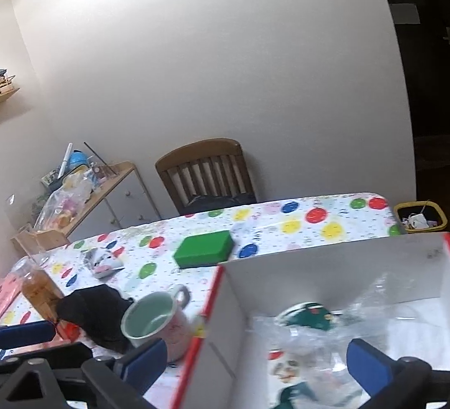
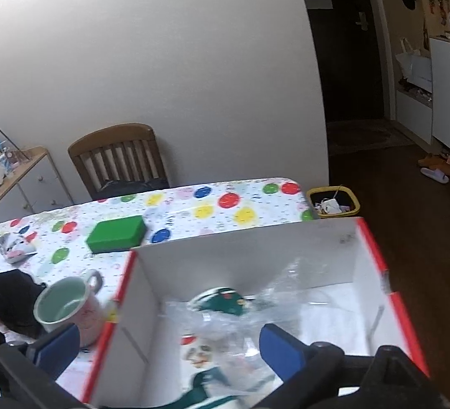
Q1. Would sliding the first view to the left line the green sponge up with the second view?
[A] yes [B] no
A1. A

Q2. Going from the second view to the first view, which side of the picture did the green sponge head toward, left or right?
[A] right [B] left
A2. A

